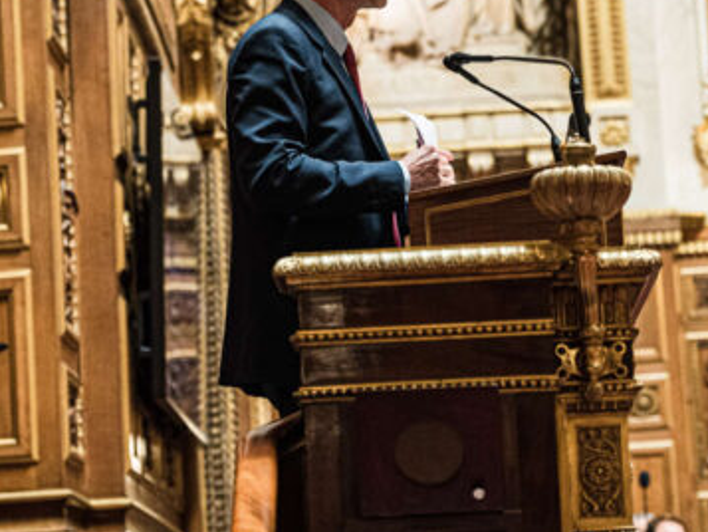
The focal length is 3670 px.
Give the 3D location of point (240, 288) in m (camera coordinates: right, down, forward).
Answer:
(-0.19, 0.04, 6.22)

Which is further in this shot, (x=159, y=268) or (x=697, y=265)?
(x=697, y=265)

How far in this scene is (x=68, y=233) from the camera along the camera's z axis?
1211 cm

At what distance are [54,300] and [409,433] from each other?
5992 mm

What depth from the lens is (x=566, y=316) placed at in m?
5.83

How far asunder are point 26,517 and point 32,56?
1490 mm

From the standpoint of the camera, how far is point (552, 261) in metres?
5.76

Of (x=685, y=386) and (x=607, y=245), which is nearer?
(x=607, y=245)

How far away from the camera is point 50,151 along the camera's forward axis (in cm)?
1175

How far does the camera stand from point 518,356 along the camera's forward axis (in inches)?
228

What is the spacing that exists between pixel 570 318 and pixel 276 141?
58 centimetres

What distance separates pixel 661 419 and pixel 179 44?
7202mm

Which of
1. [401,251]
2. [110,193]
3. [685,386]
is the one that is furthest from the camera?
[685,386]

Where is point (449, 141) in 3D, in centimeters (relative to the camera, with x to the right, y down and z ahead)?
(59, -77, 2263)

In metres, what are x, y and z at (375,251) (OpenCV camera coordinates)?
(0.03, -0.02, 5.68)

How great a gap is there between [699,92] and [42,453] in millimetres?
11941

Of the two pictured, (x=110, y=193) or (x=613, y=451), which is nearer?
(x=613, y=451)

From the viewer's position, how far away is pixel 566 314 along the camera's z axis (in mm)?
5830

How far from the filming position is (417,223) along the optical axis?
6.15 meters

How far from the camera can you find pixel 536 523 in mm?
5737

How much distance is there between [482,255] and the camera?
5.71 meters

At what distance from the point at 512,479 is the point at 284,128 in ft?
2.50

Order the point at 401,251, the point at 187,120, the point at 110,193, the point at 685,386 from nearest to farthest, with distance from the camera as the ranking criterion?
the point at 401,251 < the point at 110,193 < the point at 187,120 < the point at 685,386
